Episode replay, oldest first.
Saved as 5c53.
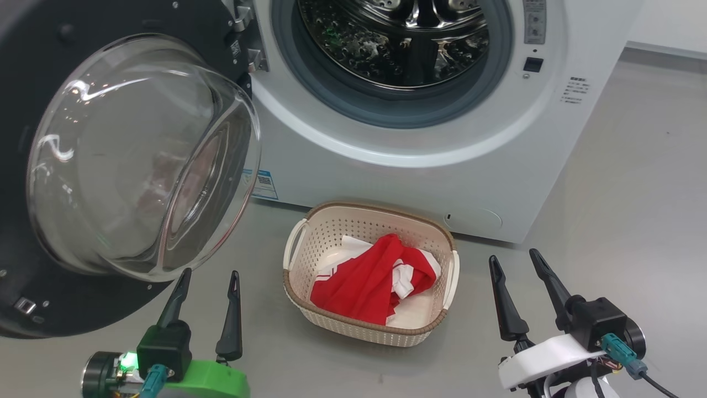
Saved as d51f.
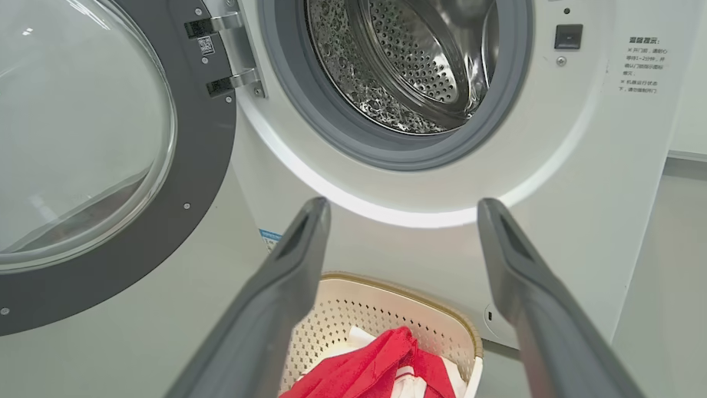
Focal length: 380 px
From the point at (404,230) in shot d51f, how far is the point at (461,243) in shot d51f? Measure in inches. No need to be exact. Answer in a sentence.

In the real scene, the point at (404,230) in shot d51f and the point at (461,243) in shot d51f are separated by 3 inches, point to point.

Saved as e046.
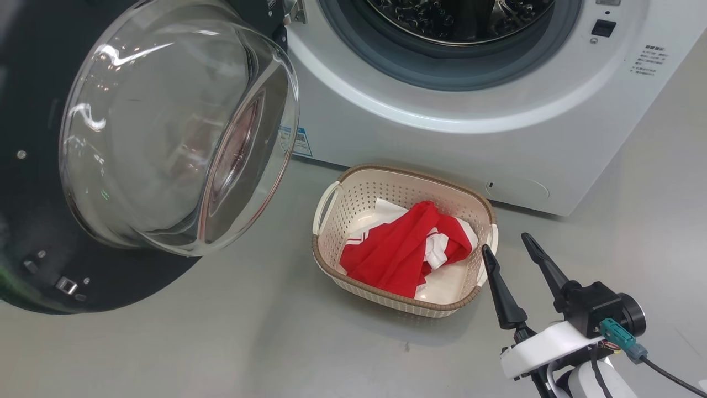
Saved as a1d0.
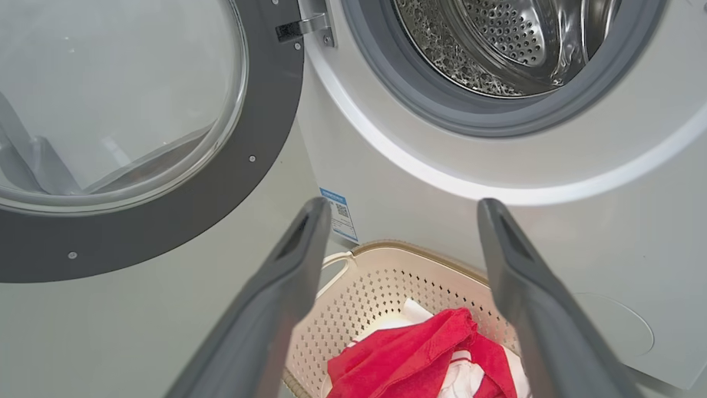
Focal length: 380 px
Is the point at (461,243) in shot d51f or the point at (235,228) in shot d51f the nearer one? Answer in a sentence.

Looking at the point at (461,243) in shot d51f and the point at (235,228) in shot d51f, what sits nearer the lens is the point at (461,243) in shot d51f.

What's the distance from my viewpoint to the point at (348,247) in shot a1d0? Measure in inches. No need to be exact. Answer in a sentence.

The estimated depth of the point at (348,247) in shot a1d0 from the camera is 28 inches.

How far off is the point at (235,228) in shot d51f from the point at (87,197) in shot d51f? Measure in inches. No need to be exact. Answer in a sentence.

Between the point at (87,197) in shot d51f and the point at (235,228) in shot d51f, the distance is 24 inches.

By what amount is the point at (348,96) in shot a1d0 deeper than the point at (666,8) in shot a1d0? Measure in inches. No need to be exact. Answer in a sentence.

Relative to the point at (666,8) in shot a1d0, the point at (348,96) in shot a1d0 is further back by 10 inches.

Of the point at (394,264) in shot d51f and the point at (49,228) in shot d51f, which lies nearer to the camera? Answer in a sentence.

When the point at (394,264) in shot d51f and the point at (49,228) in shot d51f are compared by distance to the camera, the closer is the point at (49,228) in shot d51f.

